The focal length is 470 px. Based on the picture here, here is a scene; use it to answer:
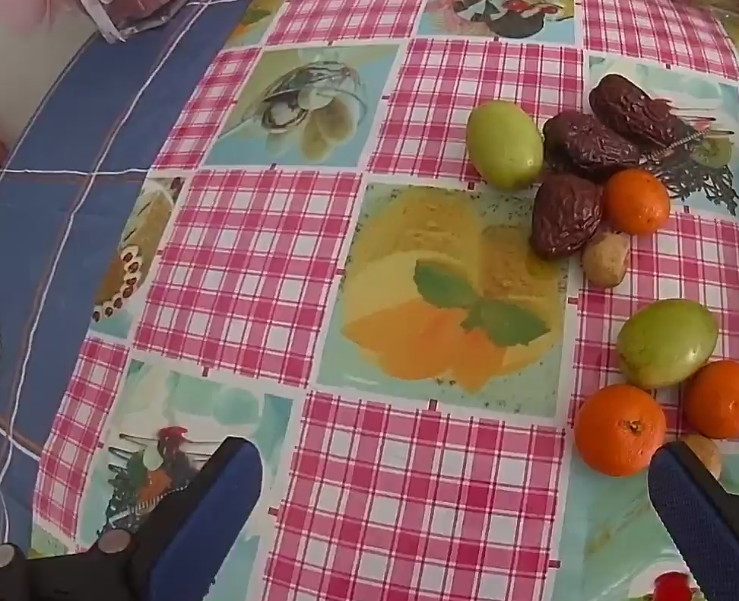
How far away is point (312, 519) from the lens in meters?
0.195

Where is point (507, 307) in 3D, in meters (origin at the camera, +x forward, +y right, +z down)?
(0.213, 0.065, 0.003)

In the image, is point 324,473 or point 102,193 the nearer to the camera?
point 324,473

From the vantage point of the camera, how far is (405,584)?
174mm

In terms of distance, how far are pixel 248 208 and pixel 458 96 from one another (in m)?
0.144

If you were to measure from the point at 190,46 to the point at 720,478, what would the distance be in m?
0.500

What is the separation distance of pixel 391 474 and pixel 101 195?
29.2cm

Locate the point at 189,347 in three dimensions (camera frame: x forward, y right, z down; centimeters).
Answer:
(24.4, -10.0, 2.5)

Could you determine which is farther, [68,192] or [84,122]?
[84,122]

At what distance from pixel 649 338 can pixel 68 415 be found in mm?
324

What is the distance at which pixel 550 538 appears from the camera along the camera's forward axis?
169 mm

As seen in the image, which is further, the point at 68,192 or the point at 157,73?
the point at 157,73

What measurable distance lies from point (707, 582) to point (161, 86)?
1.471 ft

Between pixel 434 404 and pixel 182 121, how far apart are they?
27.6cm

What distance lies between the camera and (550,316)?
206 mm

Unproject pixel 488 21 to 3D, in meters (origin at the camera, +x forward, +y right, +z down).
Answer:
(0.285, 0.077, -0.201)

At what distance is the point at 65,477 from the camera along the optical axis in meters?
0.231

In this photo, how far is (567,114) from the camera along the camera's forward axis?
0.695 ft

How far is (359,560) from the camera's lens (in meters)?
0.183

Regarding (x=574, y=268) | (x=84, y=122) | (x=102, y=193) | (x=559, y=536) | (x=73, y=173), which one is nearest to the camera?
(x=559, y=536)

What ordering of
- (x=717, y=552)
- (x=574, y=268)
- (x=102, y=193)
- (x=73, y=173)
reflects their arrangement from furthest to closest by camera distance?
1. (x=73, y=173)
2. (x=102, y=193)
3. (x=574, y=268)
4. (x=717, y=552)

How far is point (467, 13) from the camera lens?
292mm

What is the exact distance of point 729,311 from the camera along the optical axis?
0.601 feet
